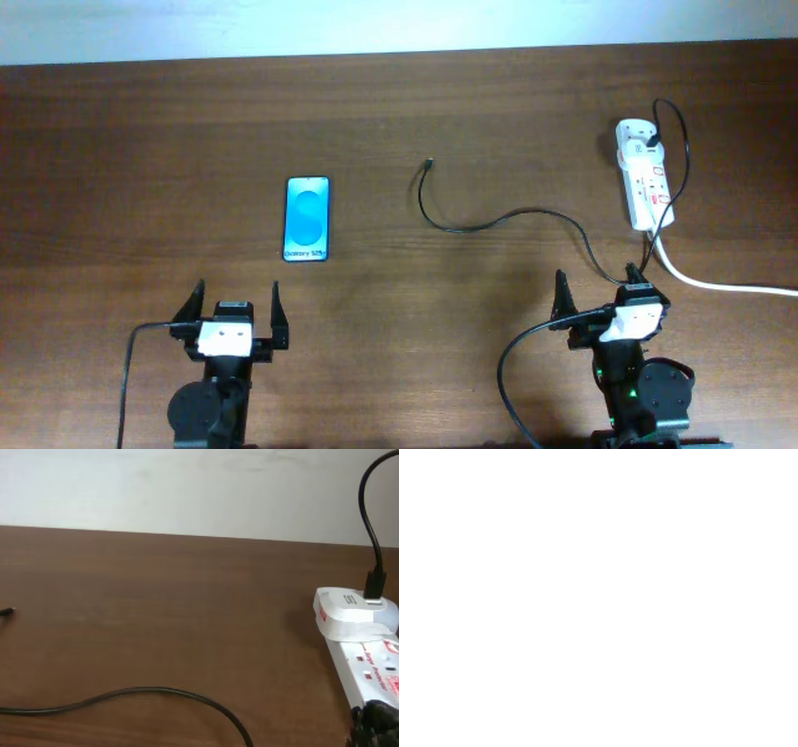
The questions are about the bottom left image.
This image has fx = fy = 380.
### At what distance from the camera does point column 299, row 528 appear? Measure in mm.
I'd say 618 mm.

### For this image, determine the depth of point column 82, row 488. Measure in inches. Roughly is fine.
Roughly 23 in from the viewpoint.

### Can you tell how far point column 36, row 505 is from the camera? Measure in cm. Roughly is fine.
Point column 36, row 505 sits about 60 cm away.

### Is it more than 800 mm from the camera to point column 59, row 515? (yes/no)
No

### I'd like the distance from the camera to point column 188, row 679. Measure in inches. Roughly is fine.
Point column 188, row 679 sits about 14 in away.

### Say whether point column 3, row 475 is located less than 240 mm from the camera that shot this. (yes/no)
No

